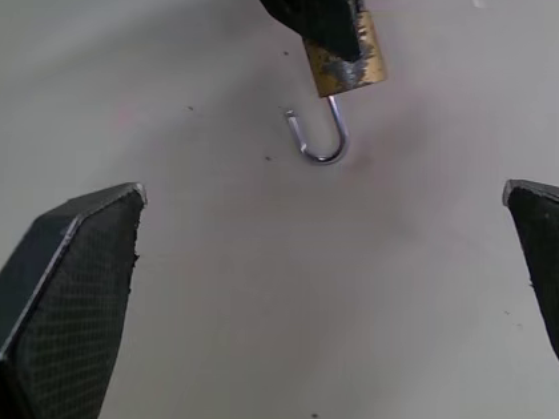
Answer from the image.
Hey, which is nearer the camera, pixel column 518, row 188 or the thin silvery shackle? Pixel column 518, row 188 is closer.
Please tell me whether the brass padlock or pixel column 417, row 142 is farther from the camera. Pixel column 417, row 142 lies farther out.
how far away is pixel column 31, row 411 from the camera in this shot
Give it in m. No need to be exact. Maybe 0.06 metres.
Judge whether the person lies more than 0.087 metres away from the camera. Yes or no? I can't see the person here.
